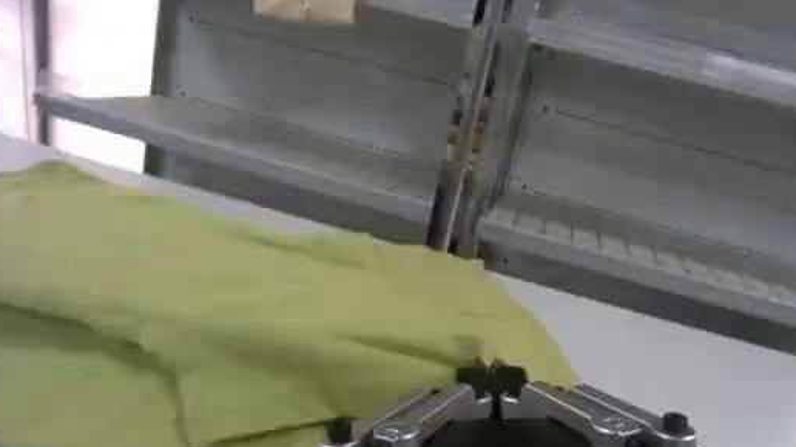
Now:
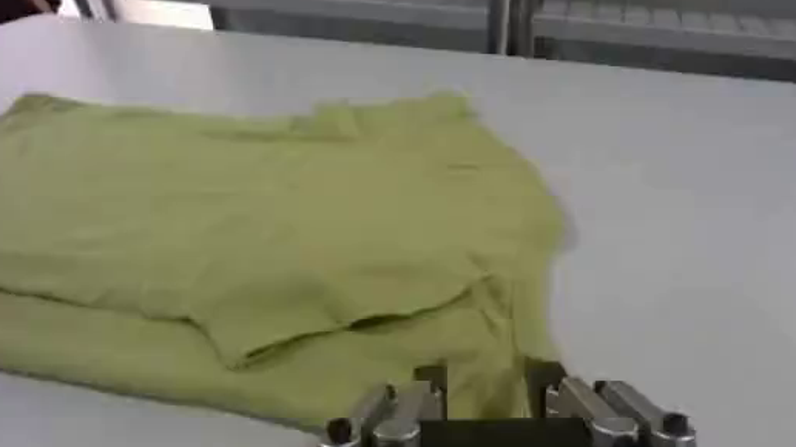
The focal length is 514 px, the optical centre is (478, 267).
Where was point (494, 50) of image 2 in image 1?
[434, 242]
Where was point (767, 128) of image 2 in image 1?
[761, 409]
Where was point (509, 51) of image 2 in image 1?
[451, 247]
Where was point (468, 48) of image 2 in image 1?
[409, 239]
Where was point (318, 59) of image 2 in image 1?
[196, 214]
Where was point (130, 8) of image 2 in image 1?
[68, 131]
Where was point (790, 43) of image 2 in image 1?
[737, 294]
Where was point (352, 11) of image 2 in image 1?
[289, 177]
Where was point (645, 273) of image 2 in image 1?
out of view
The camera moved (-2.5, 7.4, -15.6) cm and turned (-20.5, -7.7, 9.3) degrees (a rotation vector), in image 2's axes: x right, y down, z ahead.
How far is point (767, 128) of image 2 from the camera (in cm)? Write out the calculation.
Match in image 1: (761, 409)
Lens distortion: small
Corrected for the turn = (761, 409) rotated by (20.5, 7.7, -9.3) degrees = (858, 170)
Parallax in x = 858 - 767 = 91 px
Pixels from centre = 858 - 478 = 380 px
Depth = (focal length * move right - pixels from centre * move ahead) / parallax = (514 * (-2.5) - 380 * (-15.6)) / 91 = (-1285 - (-5928)) / 91 = 4643 / 91 = 51.0 cm
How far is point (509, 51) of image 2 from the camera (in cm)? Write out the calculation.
Match in image 1: (451, 247)
Lens distortion: small
Corrected for the turn = (451, 247) rotated by (20.5, 7.7, -9.3) degrees = (502, 51)
Parallax in x = 502 - 509 = -7 px, too small to triangulate
Depth ≈ 99.1 cm
